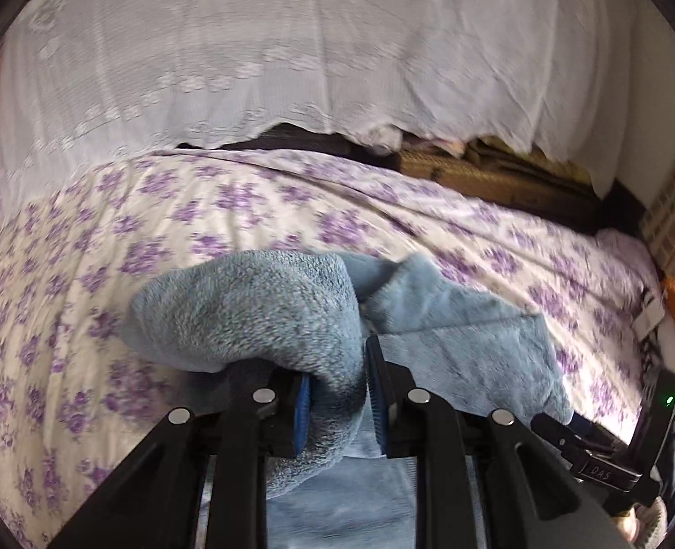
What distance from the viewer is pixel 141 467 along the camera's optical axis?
4.2cm

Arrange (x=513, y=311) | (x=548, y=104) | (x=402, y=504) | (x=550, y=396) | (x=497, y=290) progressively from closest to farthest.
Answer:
(x=402, y=504), (x=550, y=396), (x=513, y=311), (x=497, y=290), (x=548, y=104)

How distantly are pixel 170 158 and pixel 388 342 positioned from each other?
1.632 feet

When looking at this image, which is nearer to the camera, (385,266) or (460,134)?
(385,266)

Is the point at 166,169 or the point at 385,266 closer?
the point at 385,266

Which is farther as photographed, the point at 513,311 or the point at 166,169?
the point at 166,169

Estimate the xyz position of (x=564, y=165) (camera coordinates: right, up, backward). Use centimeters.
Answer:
(61.0, 29.5, -51.2)

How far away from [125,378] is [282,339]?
0.203 meters

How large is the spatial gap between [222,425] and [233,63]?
0.586 m

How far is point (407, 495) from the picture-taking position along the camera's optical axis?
5.91 inches

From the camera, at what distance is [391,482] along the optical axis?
156 millimetres

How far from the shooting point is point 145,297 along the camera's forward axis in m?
0.120

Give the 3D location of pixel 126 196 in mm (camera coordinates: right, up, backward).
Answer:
(-350, 129, -347)

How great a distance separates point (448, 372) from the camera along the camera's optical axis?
0.703 feet

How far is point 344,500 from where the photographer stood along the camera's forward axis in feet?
0.473

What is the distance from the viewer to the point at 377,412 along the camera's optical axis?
0.076 m

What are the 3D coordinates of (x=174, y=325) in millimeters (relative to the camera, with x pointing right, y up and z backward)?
(-78, -24, -114)

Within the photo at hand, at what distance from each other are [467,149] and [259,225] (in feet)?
1.708

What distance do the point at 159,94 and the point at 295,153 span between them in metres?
0.346

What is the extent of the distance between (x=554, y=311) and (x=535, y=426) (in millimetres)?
207

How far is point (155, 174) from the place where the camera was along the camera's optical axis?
15.10 inches

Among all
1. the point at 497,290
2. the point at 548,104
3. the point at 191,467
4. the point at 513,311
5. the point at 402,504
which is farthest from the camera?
the point at 548,104

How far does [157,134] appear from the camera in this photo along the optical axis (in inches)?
18.35
